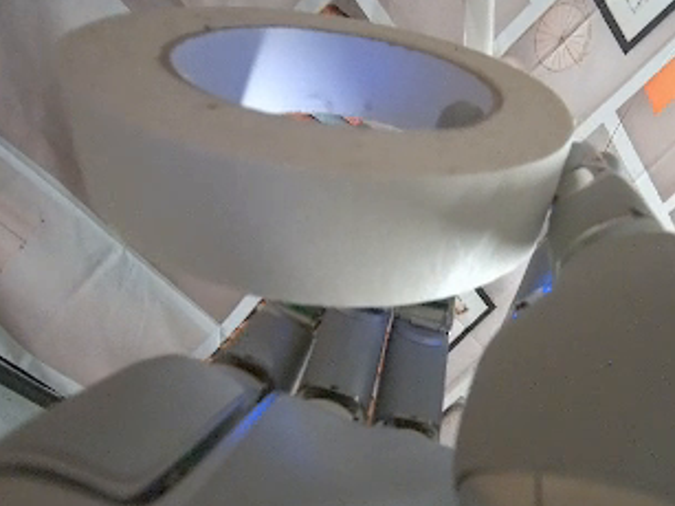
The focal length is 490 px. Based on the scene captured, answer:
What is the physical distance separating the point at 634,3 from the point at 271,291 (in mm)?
624

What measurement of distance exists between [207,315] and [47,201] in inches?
7.63

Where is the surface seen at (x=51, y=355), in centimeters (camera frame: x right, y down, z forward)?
(-33.4, 11.9, 65.9)

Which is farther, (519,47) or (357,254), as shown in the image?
(519,47)

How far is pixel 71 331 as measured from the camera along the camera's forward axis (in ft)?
2.13

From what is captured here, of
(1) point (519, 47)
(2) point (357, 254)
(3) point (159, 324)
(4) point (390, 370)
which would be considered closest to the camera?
(2) point (357, 254)

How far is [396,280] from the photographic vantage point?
0.09m

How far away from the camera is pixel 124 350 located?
0.66 m

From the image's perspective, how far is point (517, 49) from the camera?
551mm

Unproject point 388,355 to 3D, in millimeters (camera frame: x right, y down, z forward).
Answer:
(13, 23, 119)

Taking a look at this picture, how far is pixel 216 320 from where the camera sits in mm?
649

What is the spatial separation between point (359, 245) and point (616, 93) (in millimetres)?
608

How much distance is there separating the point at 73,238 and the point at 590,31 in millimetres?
621

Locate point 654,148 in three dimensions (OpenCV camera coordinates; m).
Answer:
(0.408, -0.127, 0.582)

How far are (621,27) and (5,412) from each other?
37.16 inches

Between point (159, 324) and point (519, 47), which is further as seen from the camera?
point (159, 324)

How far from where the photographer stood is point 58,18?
21.61 inches

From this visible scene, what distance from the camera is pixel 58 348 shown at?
25.84 inches

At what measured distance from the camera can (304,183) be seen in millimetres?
83

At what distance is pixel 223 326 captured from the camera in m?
0.65

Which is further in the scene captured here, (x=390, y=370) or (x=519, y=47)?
(x=519, y=47)

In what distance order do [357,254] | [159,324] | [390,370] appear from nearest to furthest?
[357,254] → [390,370] → [159,324]
